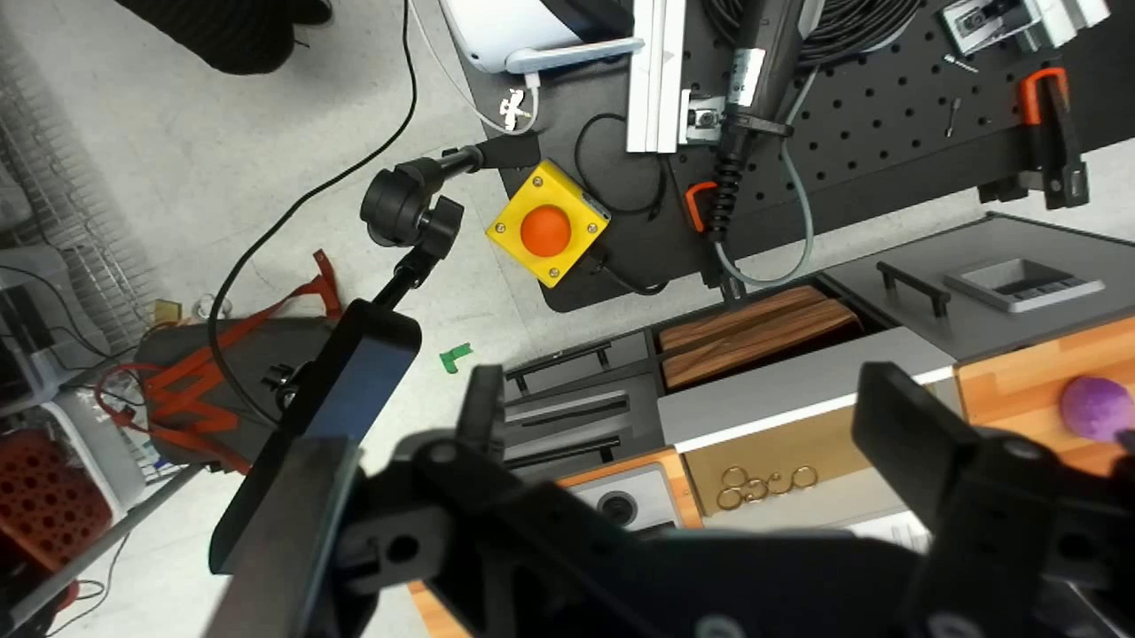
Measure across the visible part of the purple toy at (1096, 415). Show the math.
Physical size ≈ 7.2 cm
Opposite edges: (1096, 376), (1096, 441)
Size in the image = 441 - 376 = 65 px
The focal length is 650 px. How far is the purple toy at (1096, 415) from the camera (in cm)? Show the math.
Depth = focal length * physical size / size in the image = 650 * 7.2 / 65 = 72.0 cm
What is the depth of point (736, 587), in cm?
8.1
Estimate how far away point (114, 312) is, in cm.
147.4
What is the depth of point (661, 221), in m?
0.595
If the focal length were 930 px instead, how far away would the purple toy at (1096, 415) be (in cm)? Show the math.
Depth = focal length * physical size / size in the image = 930 * 7.2 / 65 = 103.0 cm
